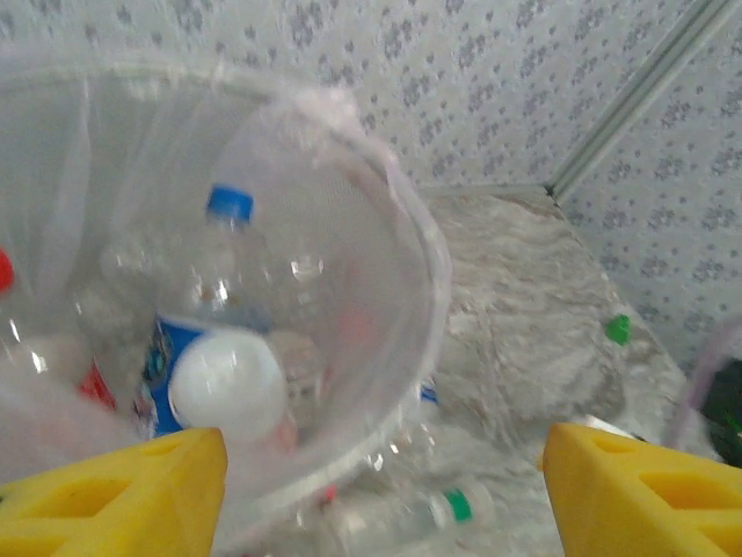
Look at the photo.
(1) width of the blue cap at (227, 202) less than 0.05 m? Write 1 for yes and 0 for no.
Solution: 1
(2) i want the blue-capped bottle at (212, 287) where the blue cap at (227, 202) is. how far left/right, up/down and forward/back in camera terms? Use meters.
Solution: 0.008 m to the right, 0.057 m up, 0.005 m forward.
